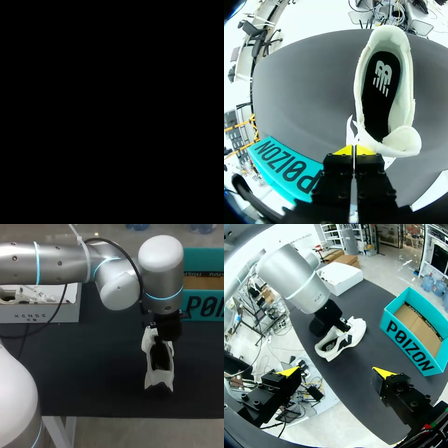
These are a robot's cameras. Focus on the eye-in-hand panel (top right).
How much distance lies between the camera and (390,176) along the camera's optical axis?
0.717 feet

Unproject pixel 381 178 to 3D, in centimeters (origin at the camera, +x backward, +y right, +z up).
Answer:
(-5.7, 3.2, -5.2)

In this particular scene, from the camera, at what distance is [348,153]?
0.09 metres

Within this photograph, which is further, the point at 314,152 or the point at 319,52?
the point at 314,152

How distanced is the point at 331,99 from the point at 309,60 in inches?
5.18

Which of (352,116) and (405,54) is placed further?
(352,116)

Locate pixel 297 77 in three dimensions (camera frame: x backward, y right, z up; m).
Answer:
(-0.268, -0.119, 0.102)

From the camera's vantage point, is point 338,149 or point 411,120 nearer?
point 411,120

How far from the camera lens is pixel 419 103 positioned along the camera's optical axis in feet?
0.51

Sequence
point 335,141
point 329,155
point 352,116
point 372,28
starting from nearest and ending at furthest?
point 329,155, point 352,116, point 335,141, point 372,28

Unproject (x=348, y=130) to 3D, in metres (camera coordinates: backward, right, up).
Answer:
(-0.232, 0.030, -0.044)

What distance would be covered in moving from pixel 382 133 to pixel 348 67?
0.16 metres

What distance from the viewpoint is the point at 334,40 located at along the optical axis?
0.20 metres

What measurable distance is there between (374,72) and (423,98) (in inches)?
5.16

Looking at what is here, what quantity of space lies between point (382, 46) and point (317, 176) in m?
0.34

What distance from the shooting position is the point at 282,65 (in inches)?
11.43

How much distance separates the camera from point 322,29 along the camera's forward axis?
0.96 metres

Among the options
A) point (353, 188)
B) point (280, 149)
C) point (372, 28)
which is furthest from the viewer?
point (372, 28)

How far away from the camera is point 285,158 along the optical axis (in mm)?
301

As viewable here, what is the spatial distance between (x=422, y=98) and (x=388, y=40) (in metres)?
0.15

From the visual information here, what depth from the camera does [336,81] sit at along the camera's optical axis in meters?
0.22

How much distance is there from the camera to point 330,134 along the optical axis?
26.0cm

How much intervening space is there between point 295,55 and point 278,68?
102 mm
